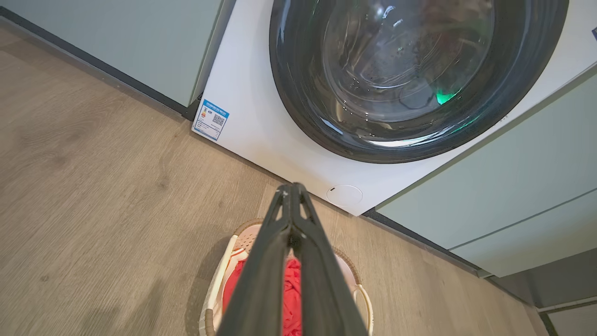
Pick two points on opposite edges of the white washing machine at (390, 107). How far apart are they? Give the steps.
Real span ≈ 75.3 cm
Endpoints: (199, 107), (531, 107)
Apparent span = 531 − 199 = 332 px
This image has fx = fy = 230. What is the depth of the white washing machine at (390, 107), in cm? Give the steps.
Depth = focal length × real span ÷ apparent span = 230 × 75.3 ÷ 332 = 52.2 cm
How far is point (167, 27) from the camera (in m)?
0.459
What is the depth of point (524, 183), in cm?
62.9
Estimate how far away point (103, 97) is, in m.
0.585
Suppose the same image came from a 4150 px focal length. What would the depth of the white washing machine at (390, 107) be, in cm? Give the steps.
Depth = focal length × real span ÷ apparent span = 4150 × 75.3 ÷ 332 = 941.2 cm
